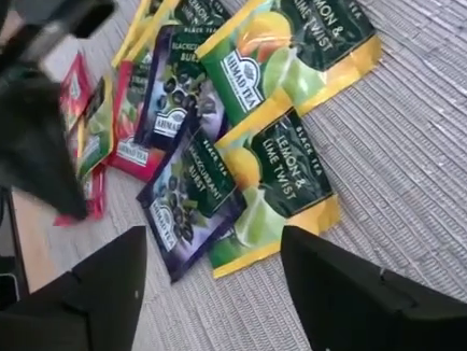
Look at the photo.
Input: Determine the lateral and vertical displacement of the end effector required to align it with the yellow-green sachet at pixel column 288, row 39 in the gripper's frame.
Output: 36 millimetres right / 60 millimetres up.
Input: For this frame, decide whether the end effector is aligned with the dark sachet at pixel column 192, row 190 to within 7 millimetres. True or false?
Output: False
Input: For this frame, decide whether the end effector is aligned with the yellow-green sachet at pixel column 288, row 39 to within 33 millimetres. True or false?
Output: False
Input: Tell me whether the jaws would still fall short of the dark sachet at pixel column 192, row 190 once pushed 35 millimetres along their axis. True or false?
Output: True
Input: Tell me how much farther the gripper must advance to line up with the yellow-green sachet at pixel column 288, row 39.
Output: 74 millimetres forward.
